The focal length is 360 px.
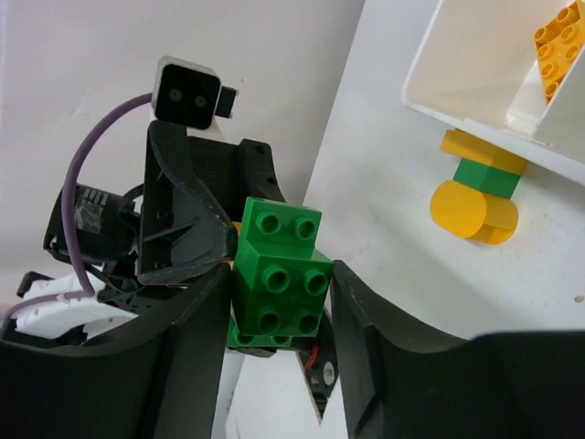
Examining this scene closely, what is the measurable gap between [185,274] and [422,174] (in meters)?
0.284

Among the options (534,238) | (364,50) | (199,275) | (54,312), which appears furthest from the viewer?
(364,50)

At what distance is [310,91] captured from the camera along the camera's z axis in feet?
2.397

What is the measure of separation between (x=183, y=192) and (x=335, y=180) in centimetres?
42.0

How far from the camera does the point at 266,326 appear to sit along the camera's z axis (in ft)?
0.448

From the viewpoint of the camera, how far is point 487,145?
0.264m

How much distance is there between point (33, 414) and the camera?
0.137 ft

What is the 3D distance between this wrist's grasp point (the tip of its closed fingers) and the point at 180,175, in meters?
0.088

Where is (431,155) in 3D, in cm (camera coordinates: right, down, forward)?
(14.2, -6.8, 37.3)

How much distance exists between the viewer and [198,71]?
0.818 feet

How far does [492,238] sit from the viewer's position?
10.92 inches

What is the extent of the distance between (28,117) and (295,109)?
0.478m

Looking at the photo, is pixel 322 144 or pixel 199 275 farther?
pixel 322 144

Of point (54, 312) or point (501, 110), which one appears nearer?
point (501, 110)

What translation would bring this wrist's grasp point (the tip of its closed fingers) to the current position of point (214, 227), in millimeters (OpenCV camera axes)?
(-31, -17, 15)

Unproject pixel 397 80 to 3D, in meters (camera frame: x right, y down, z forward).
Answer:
(0.134, -0.185, 0.469)

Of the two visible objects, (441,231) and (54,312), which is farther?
(54,312)

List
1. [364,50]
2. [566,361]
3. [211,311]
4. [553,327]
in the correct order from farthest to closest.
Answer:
[364,50] > [553,327] > [211,311] > [566,361]

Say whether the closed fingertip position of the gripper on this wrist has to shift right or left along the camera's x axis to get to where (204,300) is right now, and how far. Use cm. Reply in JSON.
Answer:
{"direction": "left", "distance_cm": 2.0}

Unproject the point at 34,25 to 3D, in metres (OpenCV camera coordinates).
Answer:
(-0.413, -0.312, 0.567)

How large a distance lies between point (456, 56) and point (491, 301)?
0.608 feet

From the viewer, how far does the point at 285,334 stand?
5.51 inches

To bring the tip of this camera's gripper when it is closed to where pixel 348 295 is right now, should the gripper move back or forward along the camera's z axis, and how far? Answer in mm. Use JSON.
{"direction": "back", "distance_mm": 46}

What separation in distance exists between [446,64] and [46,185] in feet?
2.289

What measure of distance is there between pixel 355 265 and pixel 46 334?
40.1cm

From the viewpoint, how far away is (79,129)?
2.100 feet

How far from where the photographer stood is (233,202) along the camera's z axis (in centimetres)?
24.9
